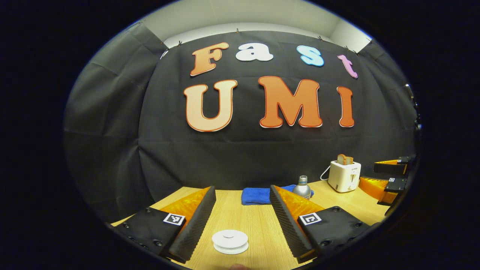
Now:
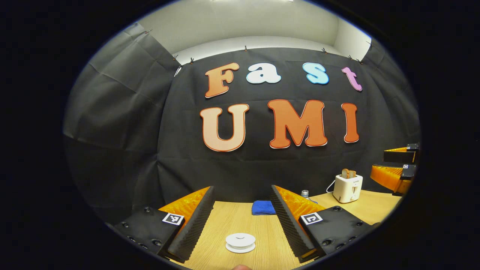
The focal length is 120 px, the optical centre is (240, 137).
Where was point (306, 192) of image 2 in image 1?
[304, 178]
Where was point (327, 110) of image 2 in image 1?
[322, 91]
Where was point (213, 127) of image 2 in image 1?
[197, 105]
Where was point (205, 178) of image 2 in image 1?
[189, 163]
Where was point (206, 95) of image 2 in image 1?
[191, 73]
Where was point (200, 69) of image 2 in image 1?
[188, 50]
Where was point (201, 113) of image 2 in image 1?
[185, 91]
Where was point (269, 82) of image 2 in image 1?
[260, 60]
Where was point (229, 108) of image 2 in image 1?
[215, 85]
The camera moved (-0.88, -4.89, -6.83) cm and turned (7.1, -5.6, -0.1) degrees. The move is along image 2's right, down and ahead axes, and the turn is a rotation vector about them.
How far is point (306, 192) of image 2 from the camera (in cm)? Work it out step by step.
Match in image 1: (304, 178)
Lens distortion: too large to triangulate
Depth by eye ~ 32.7 cm
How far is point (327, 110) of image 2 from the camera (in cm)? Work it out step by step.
Match in image 1: (322, 91)
Lens distortion: too large to triangulate
Depth by eye ~ 59.2 cm
